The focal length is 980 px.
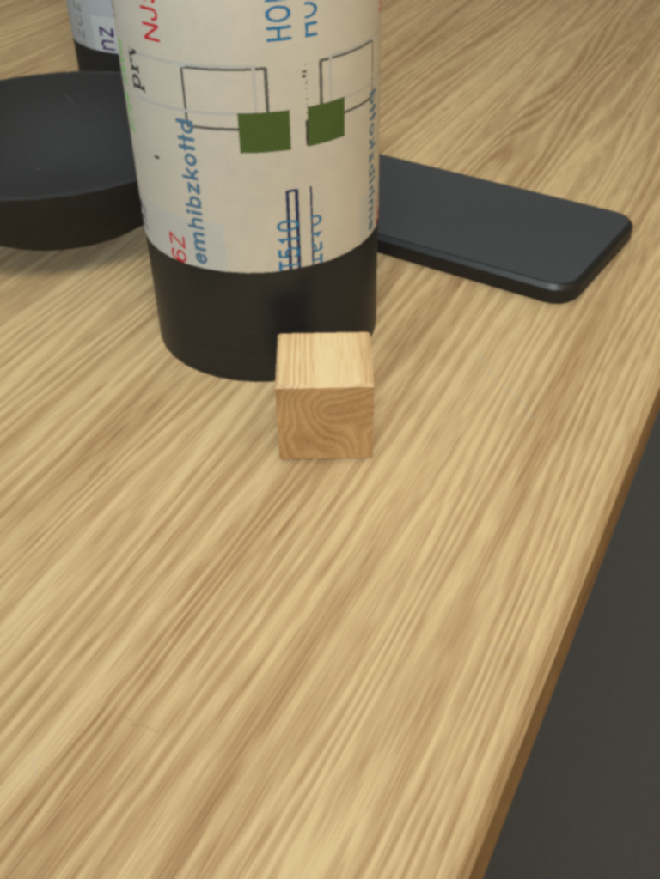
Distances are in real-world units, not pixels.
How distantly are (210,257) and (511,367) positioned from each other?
4.10 inches

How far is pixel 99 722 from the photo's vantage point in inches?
8.48

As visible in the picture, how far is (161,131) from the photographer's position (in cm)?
27.1

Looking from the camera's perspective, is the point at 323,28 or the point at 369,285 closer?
the point at 323,28

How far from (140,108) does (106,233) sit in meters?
0.097

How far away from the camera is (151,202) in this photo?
0.959ft

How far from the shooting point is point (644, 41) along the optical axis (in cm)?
58.0

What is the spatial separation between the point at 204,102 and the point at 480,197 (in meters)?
0.170

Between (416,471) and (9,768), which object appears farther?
(416,471)

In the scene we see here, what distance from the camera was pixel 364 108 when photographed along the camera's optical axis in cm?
27.8

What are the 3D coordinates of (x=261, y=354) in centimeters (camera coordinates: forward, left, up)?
(30.8, 2.2, 2.7)

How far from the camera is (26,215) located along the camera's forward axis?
0.341m

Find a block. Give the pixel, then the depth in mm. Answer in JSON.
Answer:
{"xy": [325, 396], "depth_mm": 269}

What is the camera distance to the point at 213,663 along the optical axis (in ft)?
0.746

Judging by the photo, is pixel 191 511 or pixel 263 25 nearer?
pixel 263 25

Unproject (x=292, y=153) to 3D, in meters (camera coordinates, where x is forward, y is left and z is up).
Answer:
(0.269, 0.010, 0.079)

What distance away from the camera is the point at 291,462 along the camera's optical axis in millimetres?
283

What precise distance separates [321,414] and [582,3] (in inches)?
19.45
